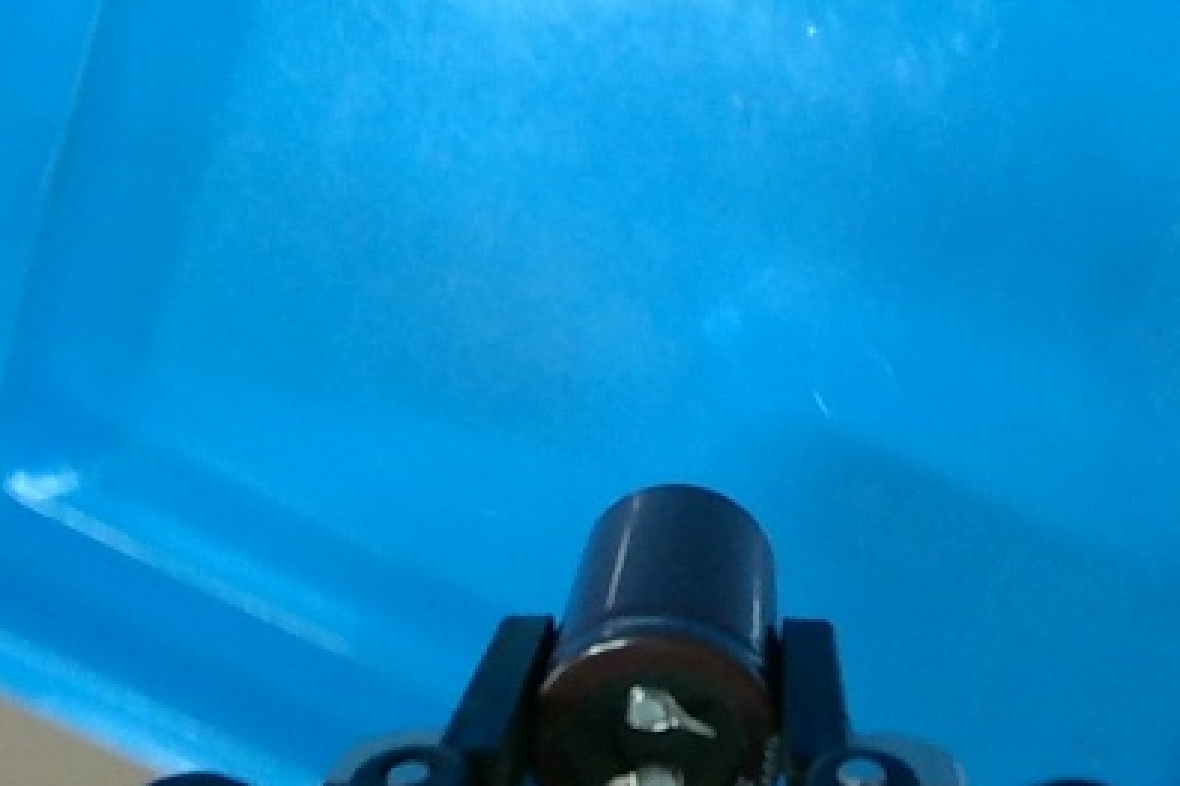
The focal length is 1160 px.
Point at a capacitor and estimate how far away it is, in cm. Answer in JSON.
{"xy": [658, 661], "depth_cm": 13.5}
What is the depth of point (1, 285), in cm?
24.8
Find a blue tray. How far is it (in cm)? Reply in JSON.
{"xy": [1026, 159], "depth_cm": 22.5}
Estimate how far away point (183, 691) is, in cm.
24.4
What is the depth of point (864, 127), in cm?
22.7
